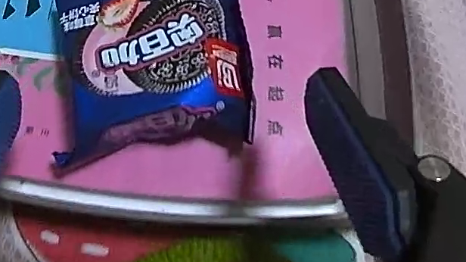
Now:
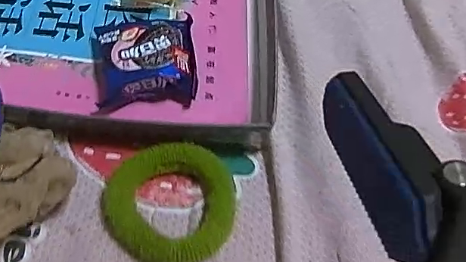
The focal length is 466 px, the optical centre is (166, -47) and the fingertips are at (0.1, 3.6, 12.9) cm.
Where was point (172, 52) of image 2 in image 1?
[205, 53]
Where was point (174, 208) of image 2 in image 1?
out of view
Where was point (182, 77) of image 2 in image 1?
[228, 105]
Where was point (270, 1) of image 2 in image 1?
out of view
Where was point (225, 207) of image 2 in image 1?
out of view
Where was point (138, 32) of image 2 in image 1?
[137, 6]
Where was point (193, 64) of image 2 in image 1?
[246, 71]
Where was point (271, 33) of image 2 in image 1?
out of view
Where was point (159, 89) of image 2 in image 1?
[182, 129]
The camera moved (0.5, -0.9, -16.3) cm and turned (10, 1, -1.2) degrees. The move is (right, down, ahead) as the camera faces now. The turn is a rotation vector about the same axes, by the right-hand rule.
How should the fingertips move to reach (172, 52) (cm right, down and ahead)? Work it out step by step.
In image 1: (205, 53)
Lens distortion: small
Corrected for the turn = (205, 53) rotated by (-10, -1, 1.2) degrees = (196, 143)
Disparity in y = 143 - 52 = 91 px
Pixels from centre = 143 - (-47) = 190 px
Depth = (focal length * move down - pixels from centre * move ahead) / disparity = (466 * (-0.9) - 190 * (-16.3)) / 91 = (-419.4 - (-3097)) / 91 = 2677.6 / 91 = 29.4 cm
Right of the camera = (x - centre x) * depth / focal length = (172 - 166) * 29.4 / 466 = 0.4 cm
Down from the camera = (y - centre y) * depth / focal length = (52 - (-47)) * 29.4 / 466 = 6.2 cm
Offset = (right, down, depth) - fingertips = (0.4, 6.2, 29.4) - (0.1, 3.6, 12.9) = (0.3, 2.6, 16.5) cm
Would the fingertips close on that exact spot? no
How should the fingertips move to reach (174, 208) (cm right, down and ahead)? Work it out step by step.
In image 1: out of view, so can't triangulate
Estimated depth ~ 24.8 cm
Right of the camera ~ 0.5 cm
Down from the camera ~ 15.2 cm
Offset = (right, down, depth) - fingertips = (0.5, 15.2, 24.8) - (0.1, 3.6, 12.9) = (0.4, 11.6, 11.9) cm
Would the fingertips close on that exact spot? no
